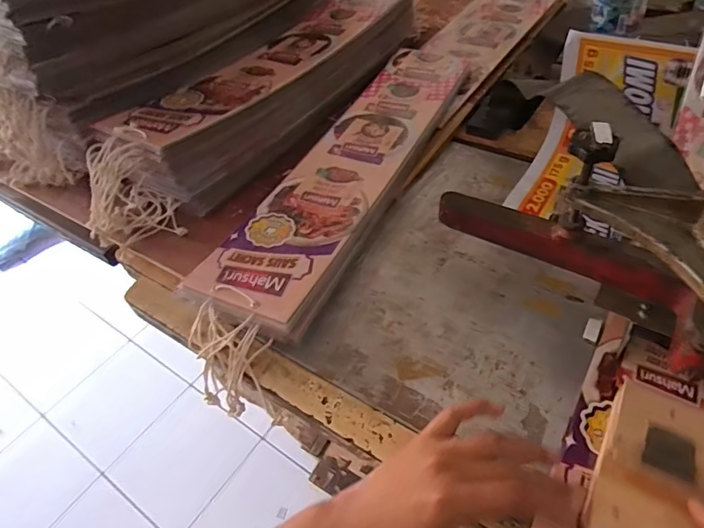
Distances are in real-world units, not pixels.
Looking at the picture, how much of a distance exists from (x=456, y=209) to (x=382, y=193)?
115mm

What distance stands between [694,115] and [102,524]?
1598 mm

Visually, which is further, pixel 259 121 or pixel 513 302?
pixel 259 121

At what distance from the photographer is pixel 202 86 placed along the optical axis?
25.78 inches

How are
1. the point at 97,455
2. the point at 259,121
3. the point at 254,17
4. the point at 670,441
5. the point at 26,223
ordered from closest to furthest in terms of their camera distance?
the point at 670,441 → the point at 259,121 → the point at 254,17 → the point at 97,455 → the point at 26,223

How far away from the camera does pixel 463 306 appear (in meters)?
0.482

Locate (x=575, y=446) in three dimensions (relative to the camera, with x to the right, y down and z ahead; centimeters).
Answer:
(18.1, 14.6, 37.5)

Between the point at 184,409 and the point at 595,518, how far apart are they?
1.299 meters

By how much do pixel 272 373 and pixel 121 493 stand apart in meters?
1.170

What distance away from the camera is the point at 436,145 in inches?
25.85

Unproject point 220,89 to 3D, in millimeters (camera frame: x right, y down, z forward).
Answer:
(-175, -235, 638)

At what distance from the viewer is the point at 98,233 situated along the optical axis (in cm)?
60.4

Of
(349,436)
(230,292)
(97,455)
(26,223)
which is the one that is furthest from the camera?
(26,223)

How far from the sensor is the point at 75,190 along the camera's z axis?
0.702 m

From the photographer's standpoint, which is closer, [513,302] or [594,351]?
[594,351]

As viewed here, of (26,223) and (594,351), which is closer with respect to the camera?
(594,351)

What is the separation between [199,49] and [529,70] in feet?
1.689

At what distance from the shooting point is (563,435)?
38.2 cm

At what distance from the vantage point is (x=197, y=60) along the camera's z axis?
71.8cm

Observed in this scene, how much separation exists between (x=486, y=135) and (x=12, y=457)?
1687mm

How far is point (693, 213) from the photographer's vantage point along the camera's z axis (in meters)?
0.327

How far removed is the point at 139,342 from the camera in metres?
1.754

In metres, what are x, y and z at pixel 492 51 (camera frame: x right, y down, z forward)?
(0.249, -0.377, 0.800)
